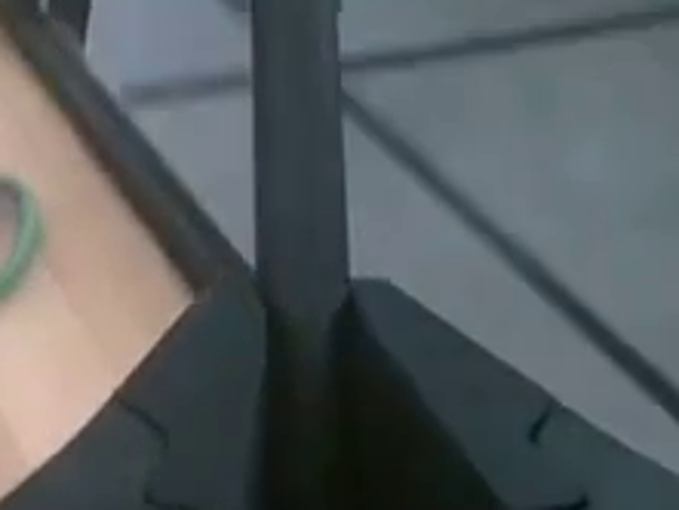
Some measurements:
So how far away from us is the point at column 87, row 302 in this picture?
Roughly 40.8 centimeters
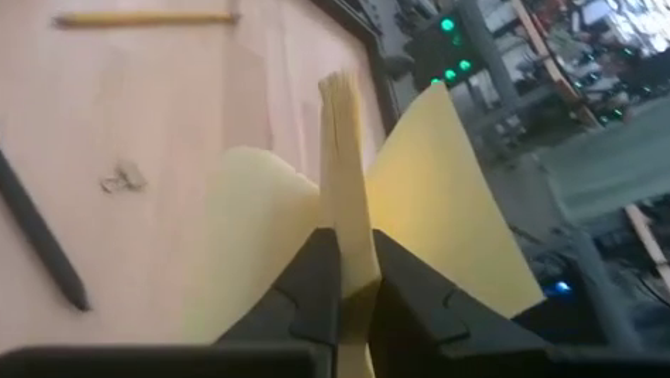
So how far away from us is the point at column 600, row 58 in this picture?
Roughly 329.0 centimeters
